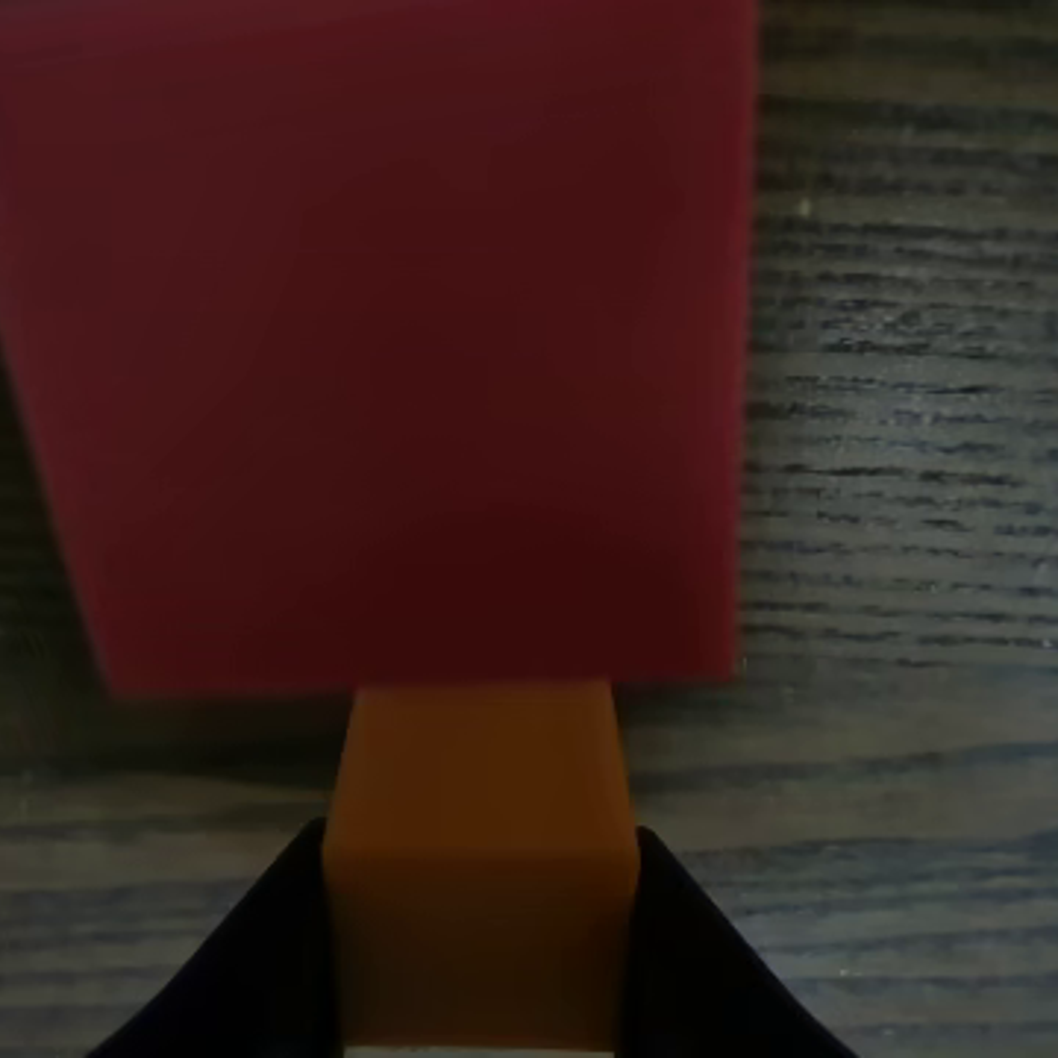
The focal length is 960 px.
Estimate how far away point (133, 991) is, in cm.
6.5
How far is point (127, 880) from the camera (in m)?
0.118
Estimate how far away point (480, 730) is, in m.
0.092
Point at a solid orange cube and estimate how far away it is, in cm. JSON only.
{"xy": [477, 839], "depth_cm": 7.9}
